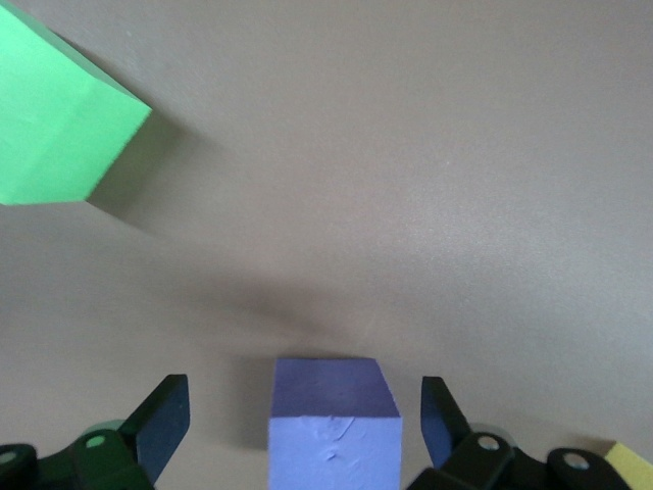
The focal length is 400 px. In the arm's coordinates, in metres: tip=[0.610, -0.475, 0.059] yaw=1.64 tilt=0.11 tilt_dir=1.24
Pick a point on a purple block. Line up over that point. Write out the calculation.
Purple block: at (336, 423)
Spot straight below the gripper: (300, 343)
Gap right in the picture ≈ 0.013 m
Gap up in the picture ≈ -0.013 m
Picture right, in the arm's axes = (cos(yaw), sin(yaw)) = (cos(1.64), sin(1.64)) = (-0.069, 0.998)
Picture up, in the arm's axes = (-sin(yaw), cos(yaw)) = (-0.998, -0.069)
Move = gap right · picture right + gap up · picture up = 0.013 · (-0.069, 0.998) + (-0.013) · (-0.998, -0.069) = (0.012, 0.014) m
New position = tip + move = (0.610, -0.475) + (0.012, 0.014) = (0.622, -0.461) m
Length of the move = √(0.012² + 0.014²) = 0.018 m
Already lined up (within 0.02 m)? 0.018 < 0.02, so yes
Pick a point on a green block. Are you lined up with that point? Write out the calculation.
Green block: at (51, 116)
Spot straight below the gripper: (300, 343)
Gap right in the picture ≈ -0.089 m
Gap up in the picture ≈ 0.114 m
Picture right, in the arm's axes = (cos(yaw), sin(yaw)) = (cos(1.64), sin(1.64)) = (-0.069, 0.998)
Picture up, in the arm's axes = (-sin(yaw), cos(yaw)) = (-0.998, -0.069)
Move = gap right · picture right + gap up · picture up = -0.089 · (-0.069, 0.998) + 0.114 · (-0.998, -0.069) = (-0.108, -0.097) m
New position = tip + move = (0.610, -0.475) + (-0.108, -0.097) = (0.502, -0.572) m
Length of the move = √((-0.108)² + (-0.097)²) = 0.145 m
Lined up (within 0.02 m)? 0.145 ≥ 0.02, so no
